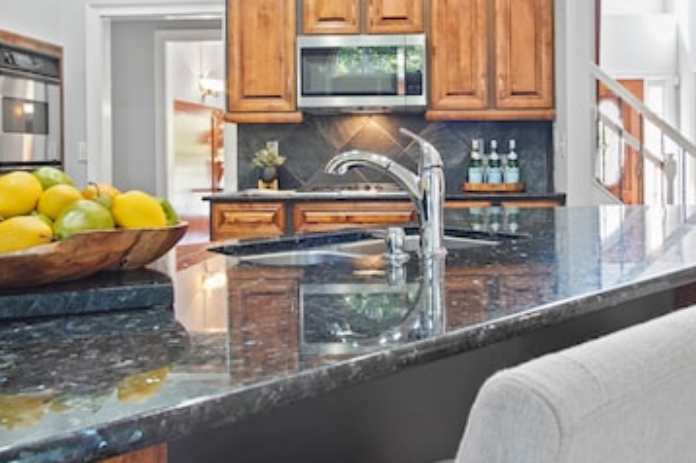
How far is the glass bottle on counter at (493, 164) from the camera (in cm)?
455.9
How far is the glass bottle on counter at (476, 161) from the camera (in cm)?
458.2
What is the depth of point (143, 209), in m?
1.02
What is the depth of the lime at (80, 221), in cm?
96.4
